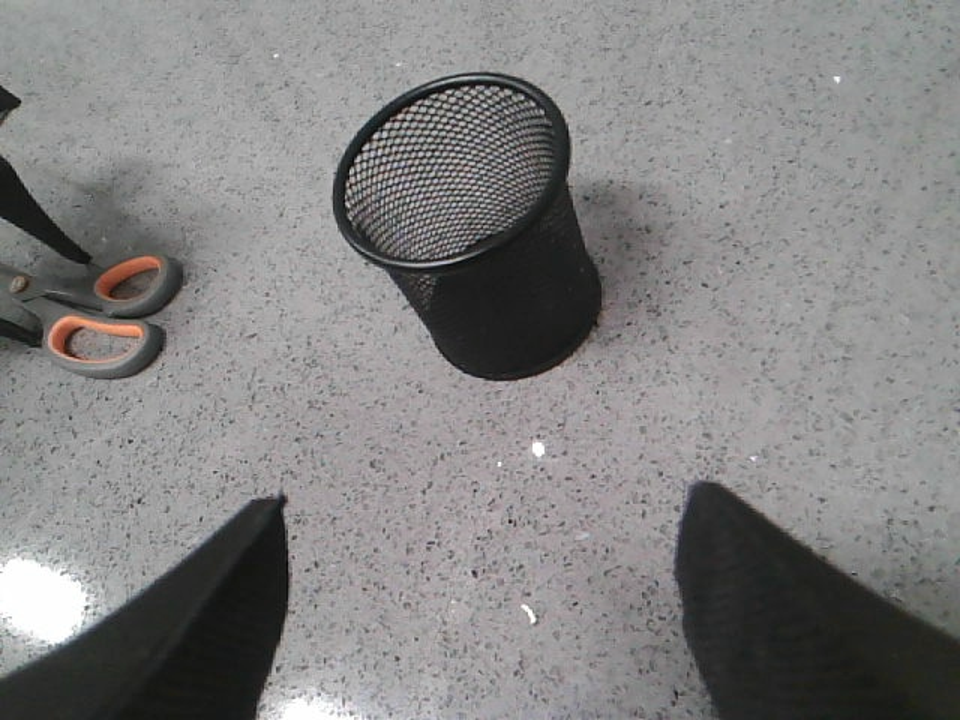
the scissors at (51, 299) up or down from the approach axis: down
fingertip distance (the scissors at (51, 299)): 40.4 cm
